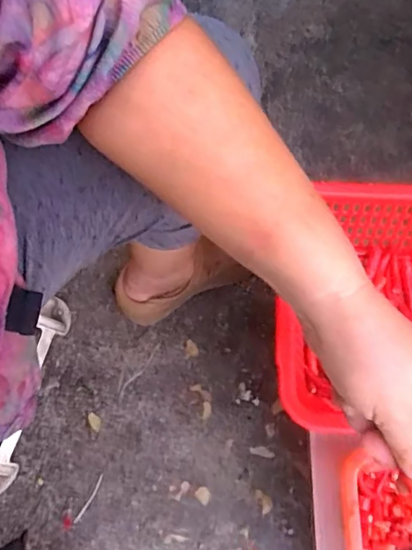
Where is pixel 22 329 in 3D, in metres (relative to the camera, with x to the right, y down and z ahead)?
(-0.138, 0.036, 0.377)

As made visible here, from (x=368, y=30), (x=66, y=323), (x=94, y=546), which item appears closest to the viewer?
(x=94, y=546)

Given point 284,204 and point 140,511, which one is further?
point 140,511

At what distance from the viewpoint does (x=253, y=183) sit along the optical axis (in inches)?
10.09

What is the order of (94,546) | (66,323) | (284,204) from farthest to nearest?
(66,323), (94,546), (284,204)

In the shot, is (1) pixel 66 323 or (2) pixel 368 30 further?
(2) pixel 368 30

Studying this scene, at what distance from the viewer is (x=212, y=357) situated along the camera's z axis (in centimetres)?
72.2

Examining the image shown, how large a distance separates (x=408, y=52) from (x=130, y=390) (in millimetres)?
796

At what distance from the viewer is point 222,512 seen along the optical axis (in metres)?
0.667

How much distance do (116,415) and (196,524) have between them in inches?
6.53

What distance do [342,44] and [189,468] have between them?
783 mm

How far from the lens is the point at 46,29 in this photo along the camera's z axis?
8.43 inches

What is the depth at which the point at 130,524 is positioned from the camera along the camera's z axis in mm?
671

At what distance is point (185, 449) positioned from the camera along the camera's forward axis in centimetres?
69.2

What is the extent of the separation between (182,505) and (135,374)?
0.172 meters

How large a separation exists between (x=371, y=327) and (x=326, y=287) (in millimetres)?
29

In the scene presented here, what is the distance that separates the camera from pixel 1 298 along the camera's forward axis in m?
0.237

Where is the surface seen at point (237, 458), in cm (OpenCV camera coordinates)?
(4.2, 23.0, 68.7)

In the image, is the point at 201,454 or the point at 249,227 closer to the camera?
the point at 249,227

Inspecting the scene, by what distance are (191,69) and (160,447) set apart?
557mm

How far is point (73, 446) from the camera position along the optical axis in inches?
27.45

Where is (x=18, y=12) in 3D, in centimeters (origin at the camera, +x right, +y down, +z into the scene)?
(-8.0, -11.3, 19.2)

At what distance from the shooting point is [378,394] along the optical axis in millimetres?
254
